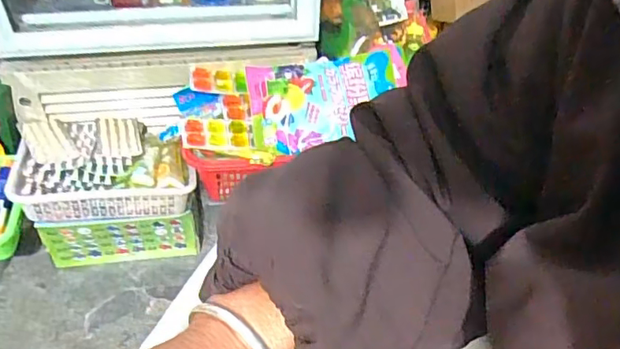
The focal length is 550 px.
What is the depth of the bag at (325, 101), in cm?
90.5
